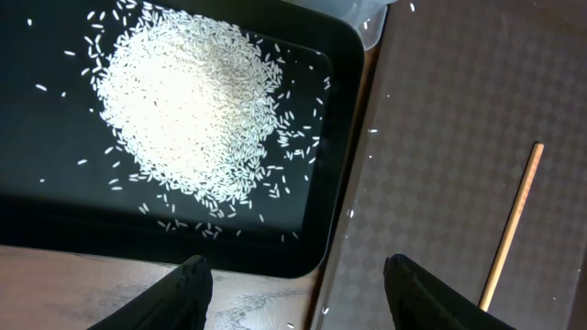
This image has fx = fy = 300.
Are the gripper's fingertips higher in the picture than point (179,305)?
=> yes
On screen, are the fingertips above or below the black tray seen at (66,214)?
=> below
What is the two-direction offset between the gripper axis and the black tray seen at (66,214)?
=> 16.7 centimetres left, 5.5 centimetres down
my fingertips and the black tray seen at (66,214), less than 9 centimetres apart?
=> no
